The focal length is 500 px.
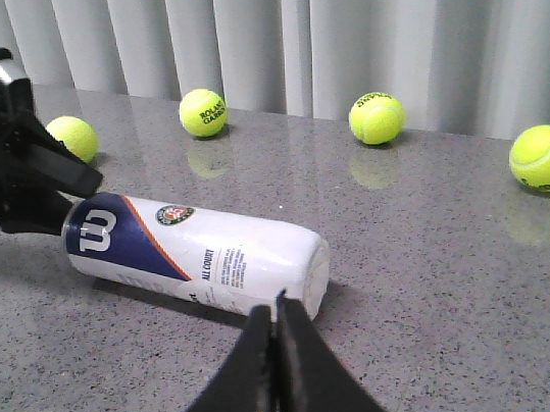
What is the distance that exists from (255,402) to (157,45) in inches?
34.65

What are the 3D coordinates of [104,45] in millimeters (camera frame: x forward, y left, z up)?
(950, 323, 304)

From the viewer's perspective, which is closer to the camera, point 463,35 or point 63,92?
point 463,35

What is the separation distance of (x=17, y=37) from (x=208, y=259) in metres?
0.888

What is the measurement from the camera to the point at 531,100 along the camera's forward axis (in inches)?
24.13

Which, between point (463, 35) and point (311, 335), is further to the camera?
point (463, 35)

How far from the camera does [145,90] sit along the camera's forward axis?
935mm

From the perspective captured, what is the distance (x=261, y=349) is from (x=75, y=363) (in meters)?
0.313

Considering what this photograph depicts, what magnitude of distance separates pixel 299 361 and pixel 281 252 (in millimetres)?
246

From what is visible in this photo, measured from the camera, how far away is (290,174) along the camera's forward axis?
1.959ft

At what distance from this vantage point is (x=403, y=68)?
66.7 centimetres

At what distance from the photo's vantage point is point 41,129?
0.378 m

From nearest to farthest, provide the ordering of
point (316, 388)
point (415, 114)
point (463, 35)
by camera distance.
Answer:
point (316, 388) → point (463, 35) → point (415, 114)

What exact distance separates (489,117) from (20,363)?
593mm

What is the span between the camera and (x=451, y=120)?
0.679 metres

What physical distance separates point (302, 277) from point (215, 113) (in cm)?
42.1

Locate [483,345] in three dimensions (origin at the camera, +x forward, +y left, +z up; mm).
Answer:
(347, -141, -95)

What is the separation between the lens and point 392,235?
1.546ft

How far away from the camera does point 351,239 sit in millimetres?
469

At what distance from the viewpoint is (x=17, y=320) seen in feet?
1.318

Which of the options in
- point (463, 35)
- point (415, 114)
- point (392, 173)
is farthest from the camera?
point (415, 114)

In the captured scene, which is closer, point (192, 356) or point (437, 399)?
point (437, 399)

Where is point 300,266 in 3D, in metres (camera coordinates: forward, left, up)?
(0.324, -0.016, -0.039)
